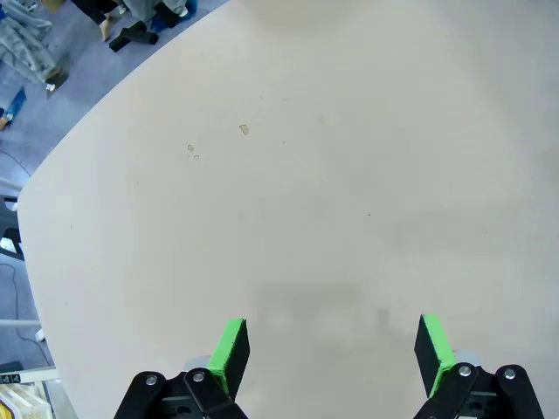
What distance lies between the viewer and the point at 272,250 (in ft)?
0.837

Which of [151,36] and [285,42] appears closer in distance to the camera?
[285,42]

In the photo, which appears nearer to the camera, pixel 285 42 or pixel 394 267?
pixel 394 267

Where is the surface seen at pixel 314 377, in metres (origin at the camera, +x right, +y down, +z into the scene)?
(0.028, 0.129, 0.225)

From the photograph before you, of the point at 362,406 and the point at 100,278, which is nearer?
the point at 362,406

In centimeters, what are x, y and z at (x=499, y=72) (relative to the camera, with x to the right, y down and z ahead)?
(20.9, -13.4, 22.6)

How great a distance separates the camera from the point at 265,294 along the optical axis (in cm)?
24.9

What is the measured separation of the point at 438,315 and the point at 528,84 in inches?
9.21

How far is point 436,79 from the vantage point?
24.3cm

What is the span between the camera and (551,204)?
0.637 ft

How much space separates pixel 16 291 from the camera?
1600mm

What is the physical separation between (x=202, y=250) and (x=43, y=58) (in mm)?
2503

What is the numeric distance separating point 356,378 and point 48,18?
13.697ft

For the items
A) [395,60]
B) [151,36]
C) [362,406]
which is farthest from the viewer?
[151,36]

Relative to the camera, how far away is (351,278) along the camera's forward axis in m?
0.233

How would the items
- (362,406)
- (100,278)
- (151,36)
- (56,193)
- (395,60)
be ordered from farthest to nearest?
1. (151,36)
2. (56,193)
3. (100,278)
4. (395,60)
5. (362,406)

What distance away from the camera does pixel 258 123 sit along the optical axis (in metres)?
0.282

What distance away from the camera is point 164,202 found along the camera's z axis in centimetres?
29.4

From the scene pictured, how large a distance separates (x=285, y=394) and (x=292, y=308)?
0.073 m

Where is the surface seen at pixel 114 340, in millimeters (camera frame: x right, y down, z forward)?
(-172, 132, 282)

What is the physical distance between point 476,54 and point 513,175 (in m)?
0.125

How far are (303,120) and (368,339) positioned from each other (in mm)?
190

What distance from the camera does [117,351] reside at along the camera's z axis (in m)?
0.279
